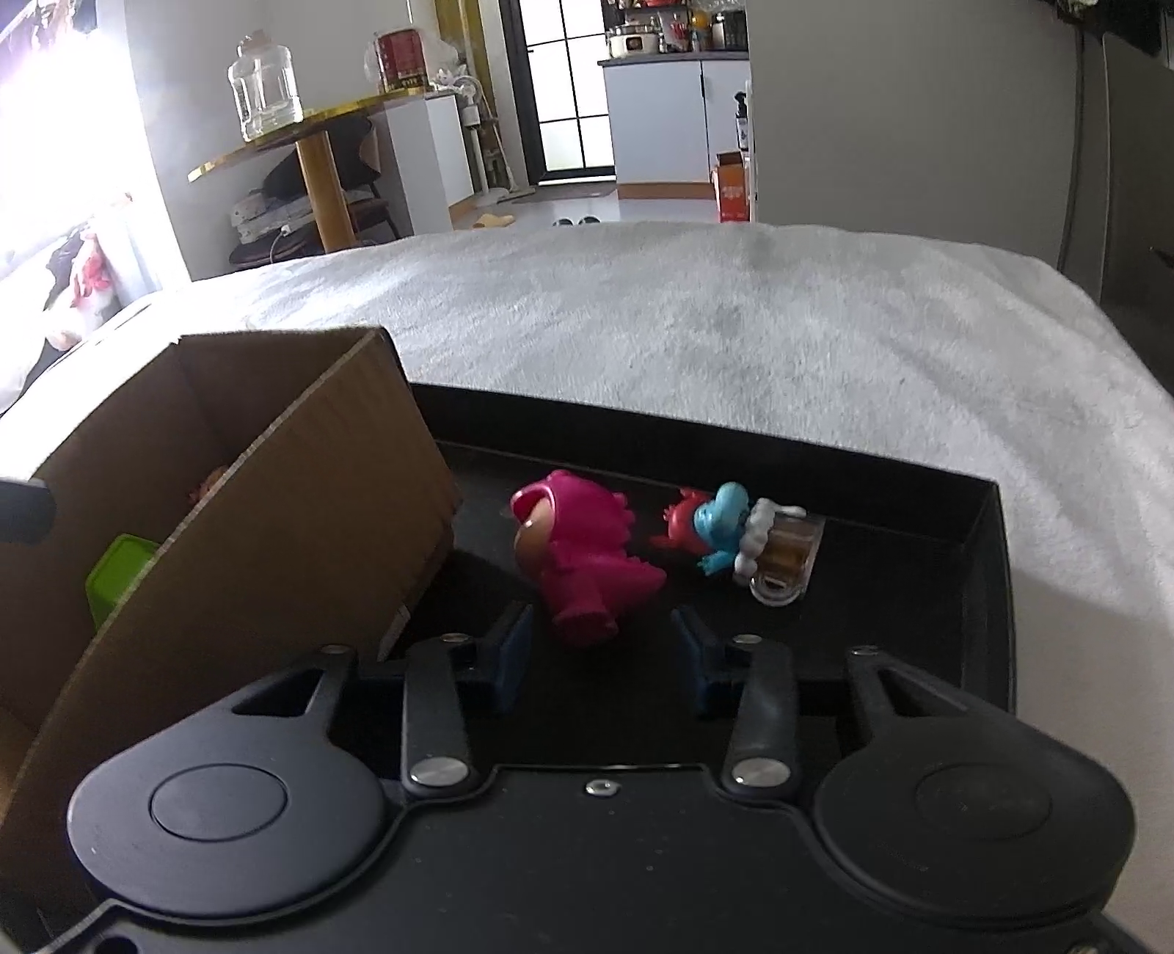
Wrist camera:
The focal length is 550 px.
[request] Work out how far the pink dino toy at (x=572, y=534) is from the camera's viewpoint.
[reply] 17.8 cm.
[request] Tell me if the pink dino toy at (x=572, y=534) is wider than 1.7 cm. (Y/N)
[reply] Y.
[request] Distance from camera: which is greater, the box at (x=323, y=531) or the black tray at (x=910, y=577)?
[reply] The black tray.
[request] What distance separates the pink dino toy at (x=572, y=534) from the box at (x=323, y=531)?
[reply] 7.9 cm.
